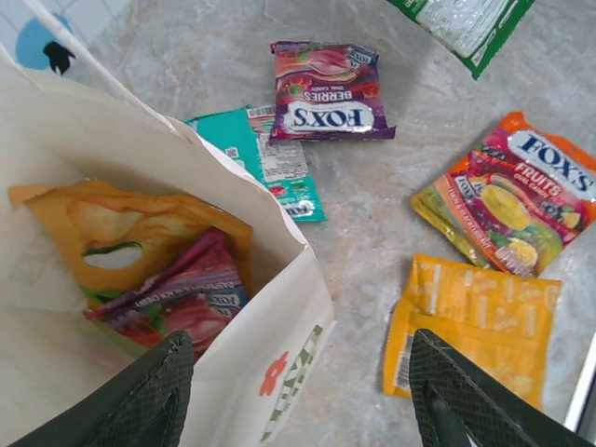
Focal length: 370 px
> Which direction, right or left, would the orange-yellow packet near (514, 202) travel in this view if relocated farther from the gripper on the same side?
Right.
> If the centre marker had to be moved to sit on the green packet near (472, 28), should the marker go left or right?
Right.
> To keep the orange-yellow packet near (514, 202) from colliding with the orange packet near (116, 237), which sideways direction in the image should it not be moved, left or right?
Left.
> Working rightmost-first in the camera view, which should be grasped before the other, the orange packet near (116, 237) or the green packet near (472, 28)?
The green packet.
